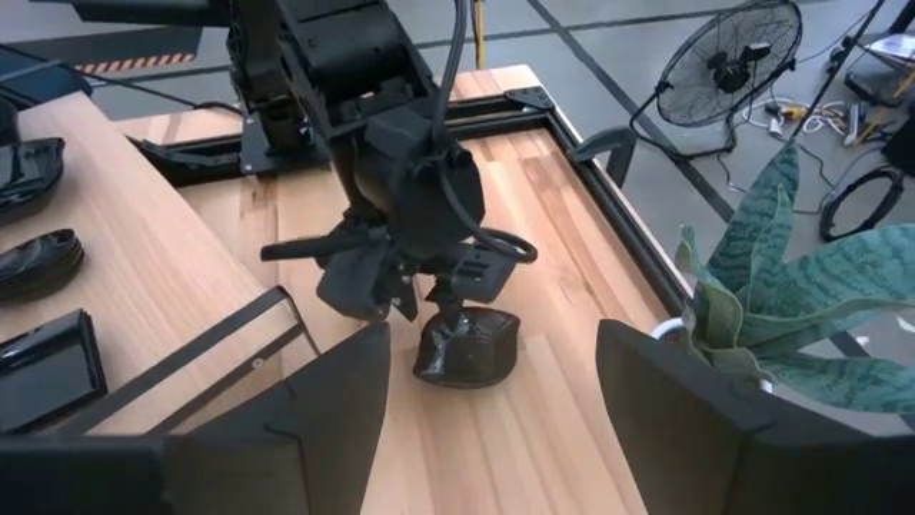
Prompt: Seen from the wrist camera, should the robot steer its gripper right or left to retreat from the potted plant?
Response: left

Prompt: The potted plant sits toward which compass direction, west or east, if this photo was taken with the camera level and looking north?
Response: east

